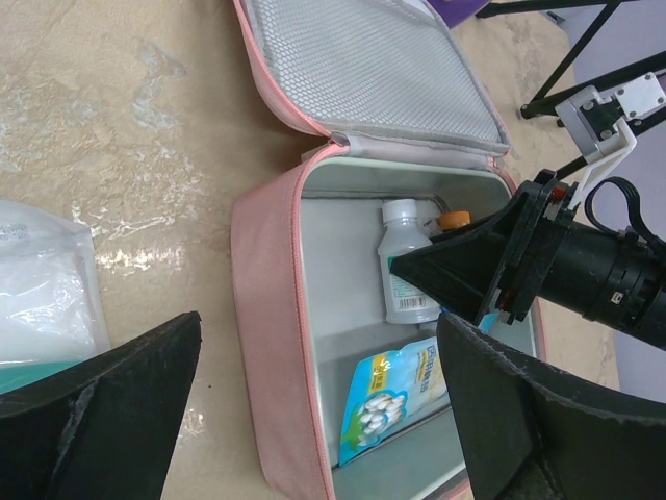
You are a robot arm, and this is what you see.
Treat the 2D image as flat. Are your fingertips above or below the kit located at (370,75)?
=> In the 2D image, the fingertips are below the kit located at (370,75).
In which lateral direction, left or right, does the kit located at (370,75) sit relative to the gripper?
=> Relative to the gripper, the kit located at (370,75) is on the right.
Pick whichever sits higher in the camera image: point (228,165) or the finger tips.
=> In the camera image, point (228,165) appears higher than the finger tips.
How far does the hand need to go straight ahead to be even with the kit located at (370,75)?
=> Ignoring sideways offset, the kit located at (370,75) is ahead of the fingertips along the approach axis by 20.2 centimeters.
